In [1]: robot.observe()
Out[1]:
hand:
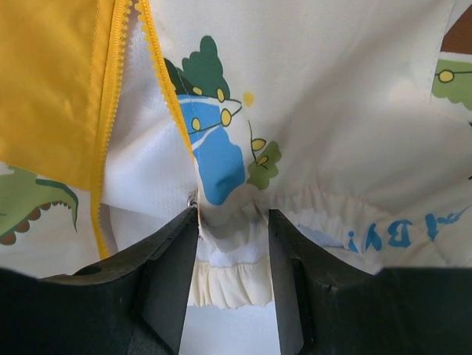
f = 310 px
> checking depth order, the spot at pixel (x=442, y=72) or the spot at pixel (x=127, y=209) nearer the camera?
Going with the spot at pixel (x=442, y=72).
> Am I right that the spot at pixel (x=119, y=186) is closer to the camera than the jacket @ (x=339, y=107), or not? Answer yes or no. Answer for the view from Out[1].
No
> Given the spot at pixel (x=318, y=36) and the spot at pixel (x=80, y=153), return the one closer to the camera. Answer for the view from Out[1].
The spot at pixel (x=318, y=36) is closer.
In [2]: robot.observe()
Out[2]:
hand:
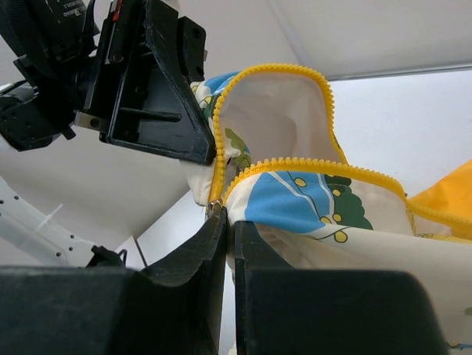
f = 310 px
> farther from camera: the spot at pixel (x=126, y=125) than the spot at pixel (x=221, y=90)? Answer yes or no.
Yes
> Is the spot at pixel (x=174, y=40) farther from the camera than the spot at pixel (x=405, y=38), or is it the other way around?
Farther: the spot at pixel (x=405, y=38)
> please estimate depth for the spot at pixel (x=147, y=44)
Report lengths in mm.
195 millimetres, roughly.
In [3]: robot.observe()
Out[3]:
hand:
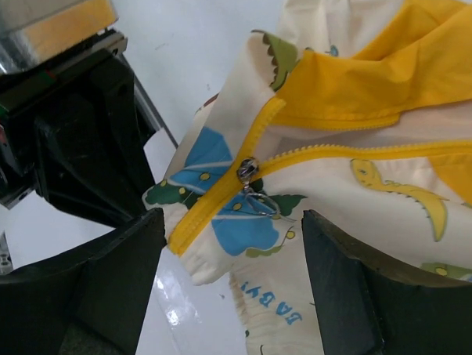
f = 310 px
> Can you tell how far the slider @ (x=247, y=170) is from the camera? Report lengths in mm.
It's 169 millimetres away.
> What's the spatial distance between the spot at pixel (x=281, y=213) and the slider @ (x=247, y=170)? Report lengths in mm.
34 millimetres or so.
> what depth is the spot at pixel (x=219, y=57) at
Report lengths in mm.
That's 398 millimetres.
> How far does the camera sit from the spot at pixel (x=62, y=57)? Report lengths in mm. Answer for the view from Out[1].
Roughly 143 millimetres.
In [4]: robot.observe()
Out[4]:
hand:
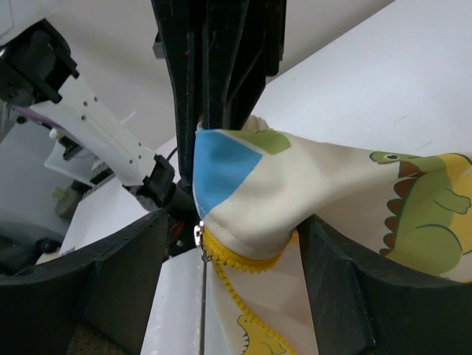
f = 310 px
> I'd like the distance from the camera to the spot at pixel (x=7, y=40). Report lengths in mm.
Looks like 319 millimetres.
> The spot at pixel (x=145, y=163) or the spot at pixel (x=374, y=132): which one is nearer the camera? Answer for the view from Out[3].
The spot at pixel (x=145, y=163), it seems.
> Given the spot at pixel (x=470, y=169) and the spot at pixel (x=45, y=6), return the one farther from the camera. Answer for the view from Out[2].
The spot at pixel (x=470, y=169) lies farther out.
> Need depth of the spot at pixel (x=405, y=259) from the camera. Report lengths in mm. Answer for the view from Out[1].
140 millimetres.
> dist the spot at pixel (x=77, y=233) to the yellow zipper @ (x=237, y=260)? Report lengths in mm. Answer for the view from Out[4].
Looks like 960 millimetres.
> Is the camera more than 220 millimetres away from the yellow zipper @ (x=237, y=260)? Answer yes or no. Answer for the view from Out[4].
No
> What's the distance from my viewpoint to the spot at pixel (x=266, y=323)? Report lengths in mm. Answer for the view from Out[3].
The camera is 245 millimetres from the spot at pixel (x=266, y=323).
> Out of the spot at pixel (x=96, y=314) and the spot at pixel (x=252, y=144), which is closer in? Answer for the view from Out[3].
The spot at pixel (x=96, y=314).
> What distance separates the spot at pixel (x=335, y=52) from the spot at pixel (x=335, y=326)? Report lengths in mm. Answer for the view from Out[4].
I'd say 659 millimetres.
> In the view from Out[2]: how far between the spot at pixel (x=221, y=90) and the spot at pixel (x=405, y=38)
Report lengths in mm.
I get 664 millimetres.
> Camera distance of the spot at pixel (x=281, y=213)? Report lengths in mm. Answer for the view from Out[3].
I'd say 180 millimetres.
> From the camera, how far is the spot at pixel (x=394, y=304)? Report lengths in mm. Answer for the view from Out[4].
Somewhere near 53 millimetres.
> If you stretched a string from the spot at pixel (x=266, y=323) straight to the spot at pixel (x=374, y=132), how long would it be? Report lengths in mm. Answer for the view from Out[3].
approx 189 millimetres
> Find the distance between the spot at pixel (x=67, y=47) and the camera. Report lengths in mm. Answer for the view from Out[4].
About 406 millimetres.
